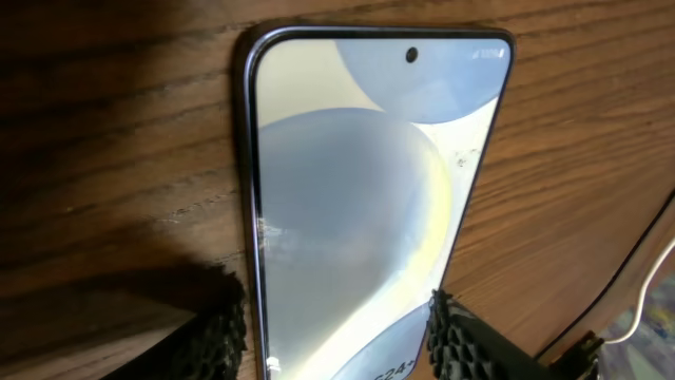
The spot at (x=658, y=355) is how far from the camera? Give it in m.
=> Estimated at 0.816 metres.
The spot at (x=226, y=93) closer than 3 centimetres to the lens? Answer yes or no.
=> no
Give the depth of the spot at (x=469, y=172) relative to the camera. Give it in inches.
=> Approximately 4.6 inches.
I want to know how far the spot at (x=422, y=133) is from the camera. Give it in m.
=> Looks like 0.093 metres.
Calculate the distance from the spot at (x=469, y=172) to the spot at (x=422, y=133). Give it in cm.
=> Roughly 3.2 centimetres in a straight line.
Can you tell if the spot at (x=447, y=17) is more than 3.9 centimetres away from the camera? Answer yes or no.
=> yes
